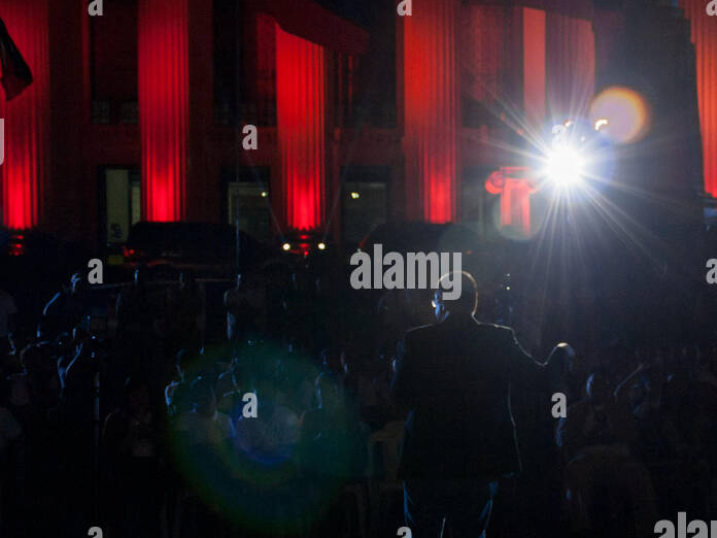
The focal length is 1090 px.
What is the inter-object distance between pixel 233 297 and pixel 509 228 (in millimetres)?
13508

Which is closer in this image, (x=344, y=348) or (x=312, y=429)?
(x=312, y=429)

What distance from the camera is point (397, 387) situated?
5.77 metres

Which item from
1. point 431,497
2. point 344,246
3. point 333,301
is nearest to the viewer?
point 431,497

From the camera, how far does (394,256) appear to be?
19.7m

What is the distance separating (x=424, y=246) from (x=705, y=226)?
7.54 meters

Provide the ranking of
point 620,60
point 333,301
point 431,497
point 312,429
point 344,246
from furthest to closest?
point 344,246 > point 333,301 > point 620,60 > point 312,429 > point 431,497

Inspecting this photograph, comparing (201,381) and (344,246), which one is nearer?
(201,381)

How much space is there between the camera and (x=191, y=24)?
2797cm

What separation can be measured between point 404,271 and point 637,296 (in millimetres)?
6467

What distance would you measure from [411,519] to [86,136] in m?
23.8

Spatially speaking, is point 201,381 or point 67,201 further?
point 67,201

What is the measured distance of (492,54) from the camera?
92.3ft

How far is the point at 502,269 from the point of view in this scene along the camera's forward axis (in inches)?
693

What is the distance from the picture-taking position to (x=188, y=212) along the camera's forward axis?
2617 centimetres

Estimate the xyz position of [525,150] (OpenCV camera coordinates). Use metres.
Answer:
(4.34, -3.04, 28.23)

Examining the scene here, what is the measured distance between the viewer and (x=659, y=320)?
41.8 ft

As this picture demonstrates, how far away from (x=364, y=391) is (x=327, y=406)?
1105 millimetres

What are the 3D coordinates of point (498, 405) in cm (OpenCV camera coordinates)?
(74, 73, 576)

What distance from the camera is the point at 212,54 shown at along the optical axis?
92.9ft

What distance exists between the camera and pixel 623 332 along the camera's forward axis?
41.1 ft

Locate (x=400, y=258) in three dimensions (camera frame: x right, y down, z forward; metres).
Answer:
(0.75, -0.19, 19.44)

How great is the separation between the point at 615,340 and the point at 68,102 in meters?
18.9
